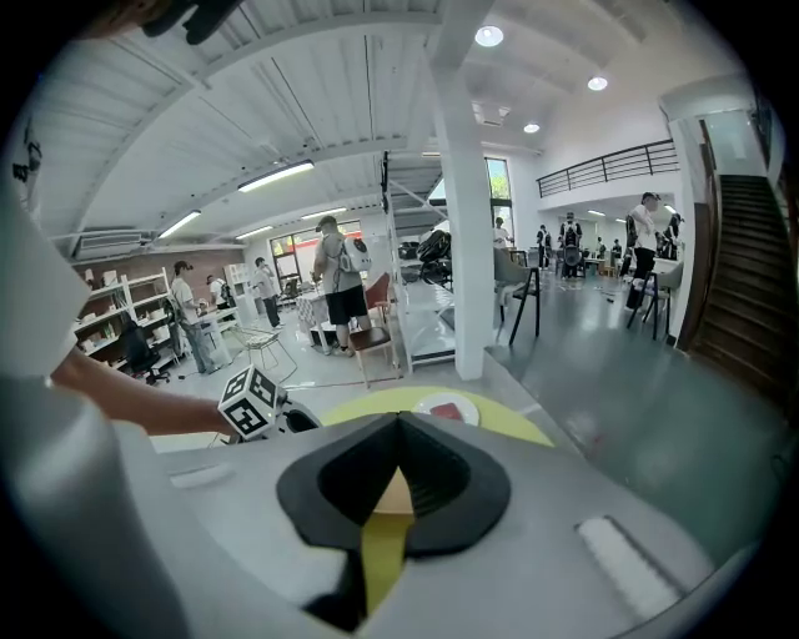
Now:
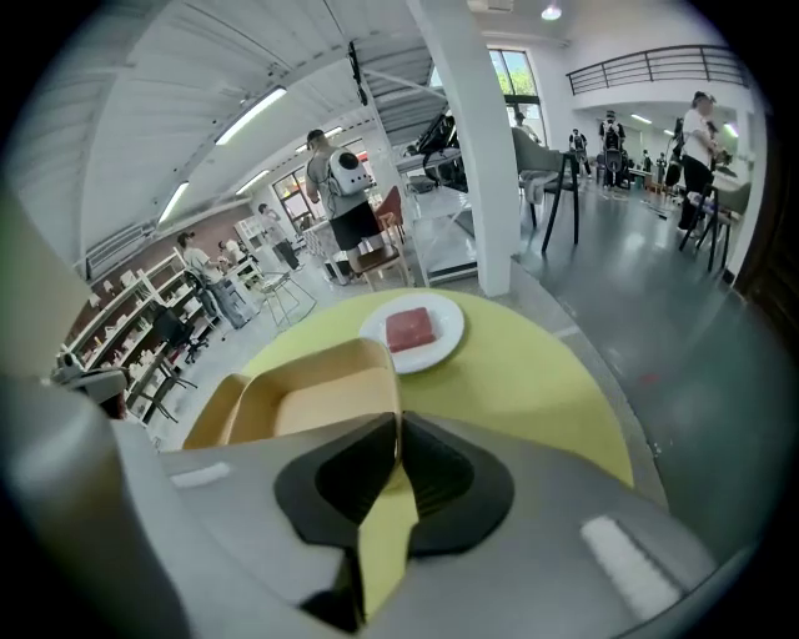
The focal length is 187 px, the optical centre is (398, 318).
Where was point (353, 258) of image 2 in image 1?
[343, 334]
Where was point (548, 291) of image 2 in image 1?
[515, 378]
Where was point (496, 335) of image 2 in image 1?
[493, 418]
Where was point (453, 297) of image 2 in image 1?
[465, 395]
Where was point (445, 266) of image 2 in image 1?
[426, 352]
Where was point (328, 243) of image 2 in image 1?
[321, 314]
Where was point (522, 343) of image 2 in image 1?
[508, 423]
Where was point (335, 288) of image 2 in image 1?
[318, 357]
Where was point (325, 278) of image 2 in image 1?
[307, 344]
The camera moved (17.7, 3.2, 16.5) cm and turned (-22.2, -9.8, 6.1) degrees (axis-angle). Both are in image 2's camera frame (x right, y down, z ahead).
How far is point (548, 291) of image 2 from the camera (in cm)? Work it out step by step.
In image 1: (515, 378)
Lens distortion: too large to triangulate
Depth ≈ 79.2 cm
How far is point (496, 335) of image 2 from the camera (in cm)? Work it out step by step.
In image 1: (493, 418)
Lens distortion: too large to triangulate
Depth ≈ 21.9 cm
